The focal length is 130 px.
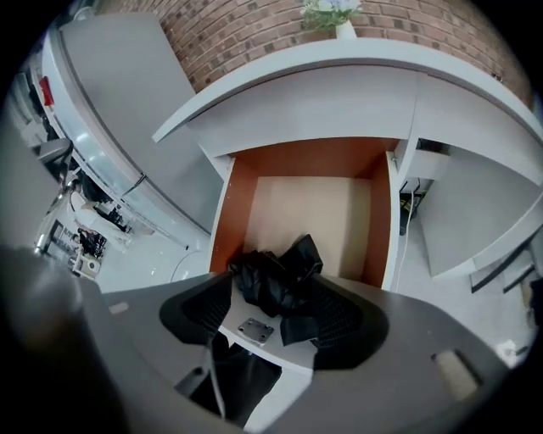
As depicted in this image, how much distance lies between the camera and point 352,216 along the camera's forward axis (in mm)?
233

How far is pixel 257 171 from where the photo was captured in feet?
1.03

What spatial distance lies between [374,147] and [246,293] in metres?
0.31

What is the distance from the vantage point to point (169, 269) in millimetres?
962

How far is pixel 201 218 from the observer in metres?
0.61

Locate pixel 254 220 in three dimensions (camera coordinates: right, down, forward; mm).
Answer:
(-43, 18, 321)

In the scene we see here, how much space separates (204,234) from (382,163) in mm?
740

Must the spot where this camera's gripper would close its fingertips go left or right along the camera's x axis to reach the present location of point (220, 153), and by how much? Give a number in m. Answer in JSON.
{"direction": "left", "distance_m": 0.084}

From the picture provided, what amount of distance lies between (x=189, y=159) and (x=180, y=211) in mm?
254

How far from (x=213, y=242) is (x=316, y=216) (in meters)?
0.22

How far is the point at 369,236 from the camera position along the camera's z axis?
201 millimetres

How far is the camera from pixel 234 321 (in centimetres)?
15.5

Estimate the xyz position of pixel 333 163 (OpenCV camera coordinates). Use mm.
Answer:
(112, -92, 214)

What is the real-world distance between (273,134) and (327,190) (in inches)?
6.83

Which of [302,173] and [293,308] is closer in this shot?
[293,308]

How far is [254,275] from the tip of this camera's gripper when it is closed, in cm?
11.7

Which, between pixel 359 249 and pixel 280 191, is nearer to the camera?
pixel 359 249

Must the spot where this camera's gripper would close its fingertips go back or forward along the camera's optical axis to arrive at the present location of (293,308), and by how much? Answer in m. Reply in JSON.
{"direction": "forward", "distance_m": 0.058}

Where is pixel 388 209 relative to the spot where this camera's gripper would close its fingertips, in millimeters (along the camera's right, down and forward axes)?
(163, -58, 32)

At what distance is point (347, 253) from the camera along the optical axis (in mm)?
223

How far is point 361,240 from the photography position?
0.22 m

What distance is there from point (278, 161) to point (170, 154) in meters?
0.51

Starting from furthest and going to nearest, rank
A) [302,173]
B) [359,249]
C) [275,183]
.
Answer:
[275,183], [302,173], [359,249]

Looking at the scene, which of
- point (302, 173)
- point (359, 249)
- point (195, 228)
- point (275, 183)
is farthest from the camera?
point (195, 228)

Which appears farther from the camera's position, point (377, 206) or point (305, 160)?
point (305, 160)

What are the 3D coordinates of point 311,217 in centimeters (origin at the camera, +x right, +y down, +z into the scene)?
(8.5, 0.8, 26.7)

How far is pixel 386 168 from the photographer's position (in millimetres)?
143
